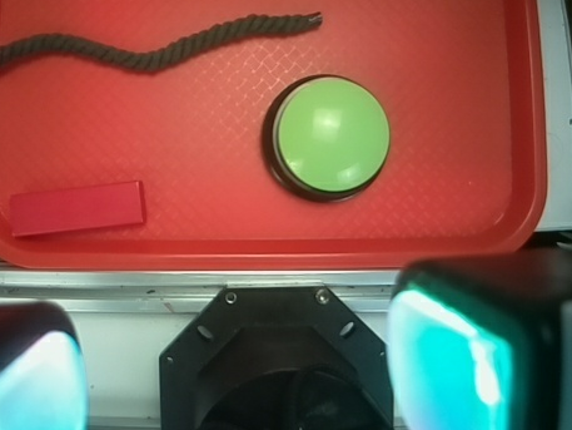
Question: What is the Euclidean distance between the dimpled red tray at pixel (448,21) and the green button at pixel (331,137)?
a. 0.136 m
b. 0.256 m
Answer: a. 0.136 m

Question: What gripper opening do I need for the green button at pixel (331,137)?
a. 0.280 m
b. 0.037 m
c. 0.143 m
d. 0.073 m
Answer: d. 0.073 m

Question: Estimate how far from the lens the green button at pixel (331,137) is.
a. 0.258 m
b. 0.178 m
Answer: a. 0.258 m

